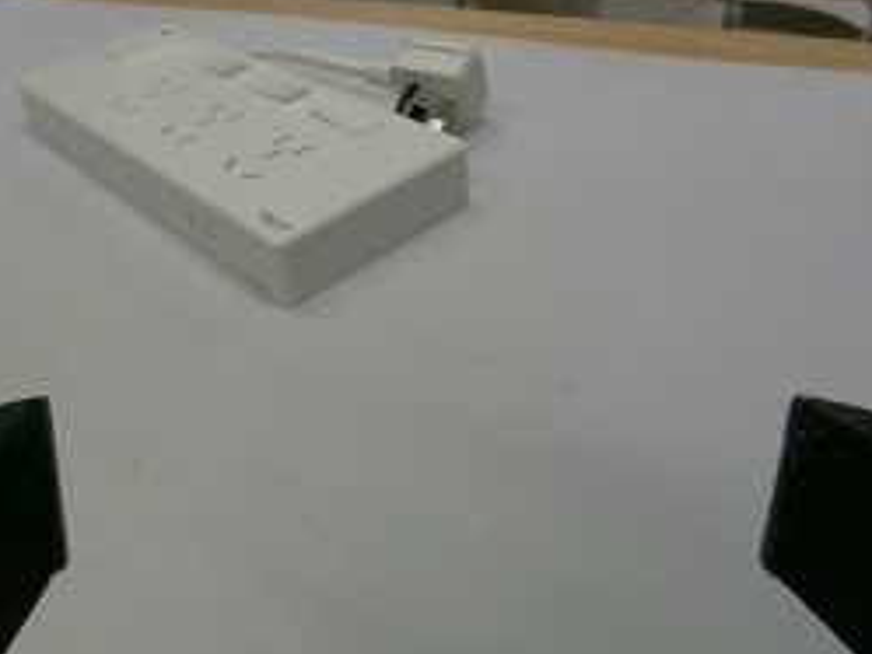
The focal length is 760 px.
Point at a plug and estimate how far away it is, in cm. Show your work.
Position in the image: (439, 75)
Edges: (389, 71), (488, 96)
Span in the image = √((488 - 389)² + (96 - 71)²) = 102 px
Physical span ≈ 4.2 cm
Depth = focal length × physical span / span in the image = 760 × 4.2 / 102 = 31.3 cm
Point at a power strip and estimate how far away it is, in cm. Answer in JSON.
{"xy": [278, 169], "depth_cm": 26.6}
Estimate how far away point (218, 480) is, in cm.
19.8
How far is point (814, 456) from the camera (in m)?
0.087
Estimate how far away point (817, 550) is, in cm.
8.7
